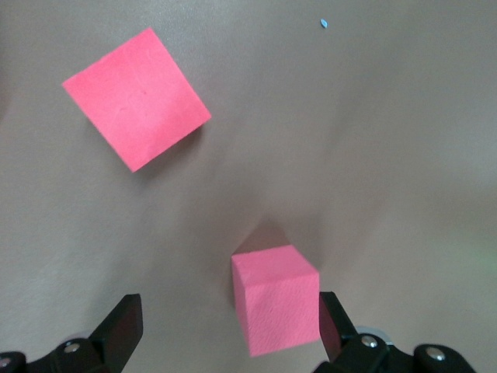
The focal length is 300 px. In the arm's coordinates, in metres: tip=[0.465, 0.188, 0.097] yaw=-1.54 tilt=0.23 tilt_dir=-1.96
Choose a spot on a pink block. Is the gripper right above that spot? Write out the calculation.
Pink block: pixel (133, 93)
Spot straight below the gripper: (212, 232)
Error right in the picture ≈ -0.047 m
Error up in the picture ≈ 0.110 m
Picture right, in the arm's axes = (cos(yaw), sin(yaw)) = (cos(-1.54), sin(-1.54)) = (0.031, -1.000)
Picture up, in the arm's axes = (-sin(yaw), cos(yaw)) = (1.000, 0.031)
Move = error right · picture right + error up · picture up = -0.047 · (0.031, -1.000) + 0.110 · (1.000, 0.031) = (0.109, 0.050) m
Goal = tip + move = (0.465, 0.188) + (0.109, 0.050) = (0.574, 0.238) m
Distance to move = √(0.109² + 0.050²) = 0.120 m
Lined up (within 0.02 m)? 0.120 ≥ 0.02, so no
